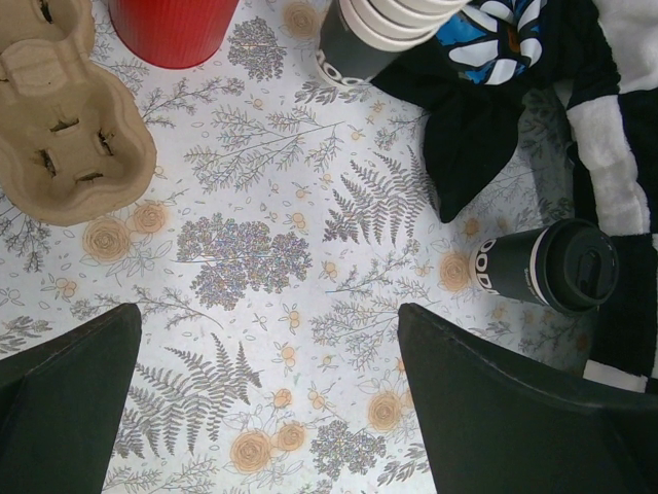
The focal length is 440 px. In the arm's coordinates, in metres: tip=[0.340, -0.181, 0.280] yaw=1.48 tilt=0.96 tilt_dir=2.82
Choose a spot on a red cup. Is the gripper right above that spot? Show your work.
Red cup: pixel (171, 30)
Spot straight below the gripper: (180, 286)
Gap right in the image ≈ -0.019 m
Gap up in the image ≈ 0.201 m
Image right, in the arm's axes = (cos(yaw), sin(yaw)) = (cos(1.48), sin(1.48)) = (0.091, 0.996)
Image up, in the arm's axes = (-sin(yaw), cos(yaw)) = (-0.996, 0.091)
Move = gap right × image right + gap up × image up = -0.019 × (0.091, 0.996) + 0.201 × (-0.996, 0.091) = (-0.202, -0.001) m
Goal = tip + move = (0.340, -0.181) + (-0.202, -0.001) = (0.138, -0.182) m
Length of the move = √((-0.202)² + (-0.001)²) = 0.202 m
Lined up (within 0.02 m)? 0.202 ≥ 0.02, so no
